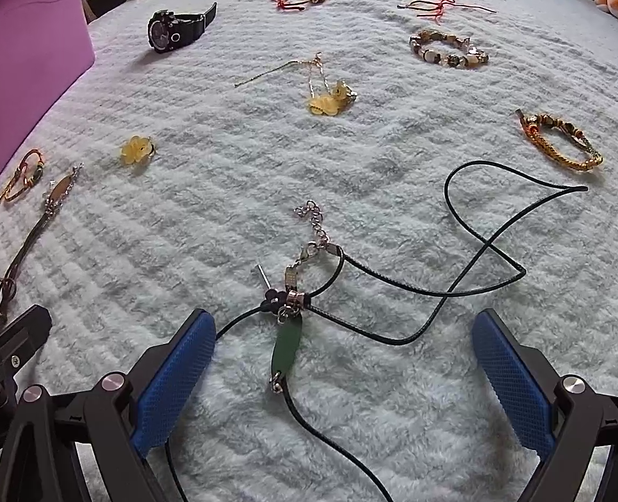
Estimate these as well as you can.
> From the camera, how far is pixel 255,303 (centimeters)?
approximately 12.3 centimetres
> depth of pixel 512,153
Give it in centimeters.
approximately 15.3 centimetres
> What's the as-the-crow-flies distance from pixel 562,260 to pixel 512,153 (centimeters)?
approximately 7.2 centimetres
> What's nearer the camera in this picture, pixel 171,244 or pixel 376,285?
pixel 376,285
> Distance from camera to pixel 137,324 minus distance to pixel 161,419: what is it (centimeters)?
approximately 4.8 centimetres
